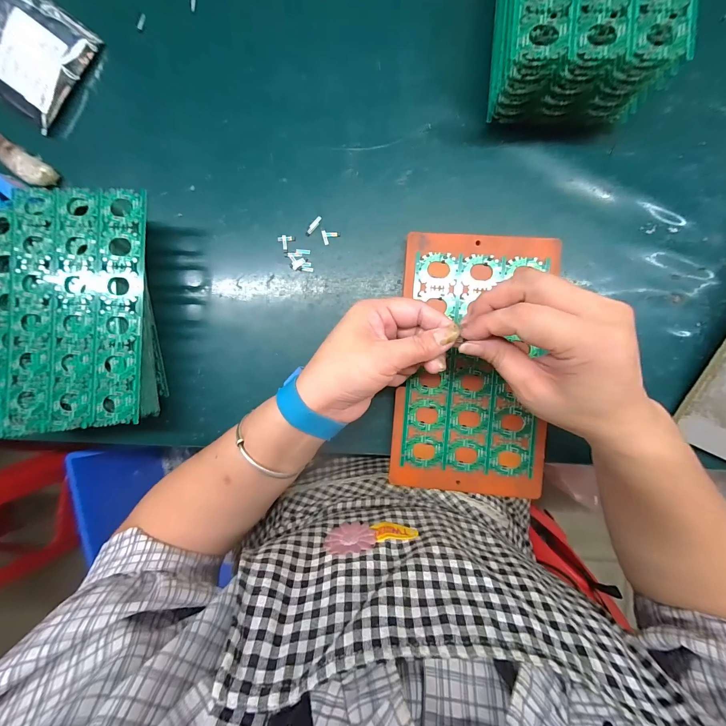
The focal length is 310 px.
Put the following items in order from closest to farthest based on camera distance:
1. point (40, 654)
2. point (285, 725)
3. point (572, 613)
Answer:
point (285, 725) < point (40, 654) < point (572, 613)

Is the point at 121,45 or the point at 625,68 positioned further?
the point at 121,45

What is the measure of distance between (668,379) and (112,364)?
510mm

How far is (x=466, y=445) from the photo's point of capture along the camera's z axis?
28.6 cm

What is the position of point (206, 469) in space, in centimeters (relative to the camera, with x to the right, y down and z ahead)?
(-13.0, 8.8, 25.3)

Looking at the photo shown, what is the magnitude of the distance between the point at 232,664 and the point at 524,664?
5.82 inches

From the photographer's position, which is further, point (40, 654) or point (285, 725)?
point (40, 654)

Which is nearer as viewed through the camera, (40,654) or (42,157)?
(40,654)

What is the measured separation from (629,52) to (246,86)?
13.02 inches

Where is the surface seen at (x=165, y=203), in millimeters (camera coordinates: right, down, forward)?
(-206, -166, 319)

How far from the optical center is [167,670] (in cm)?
14.5

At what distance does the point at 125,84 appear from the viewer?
0.328m

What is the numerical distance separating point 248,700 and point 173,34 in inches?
21.99

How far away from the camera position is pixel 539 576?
0.759 feet

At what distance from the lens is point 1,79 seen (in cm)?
31.5

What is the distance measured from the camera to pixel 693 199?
28.3cm

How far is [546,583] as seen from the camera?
0.750 ft

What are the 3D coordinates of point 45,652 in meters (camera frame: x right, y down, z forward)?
(-0.172, 0.156, 0.165)

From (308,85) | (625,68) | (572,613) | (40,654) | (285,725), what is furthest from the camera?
(308,85)

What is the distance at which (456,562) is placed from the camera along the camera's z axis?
0.688ft

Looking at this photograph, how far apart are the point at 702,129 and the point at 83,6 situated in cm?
63.2

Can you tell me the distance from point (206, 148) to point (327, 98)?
13.4cm

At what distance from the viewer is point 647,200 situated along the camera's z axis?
0.941 ft
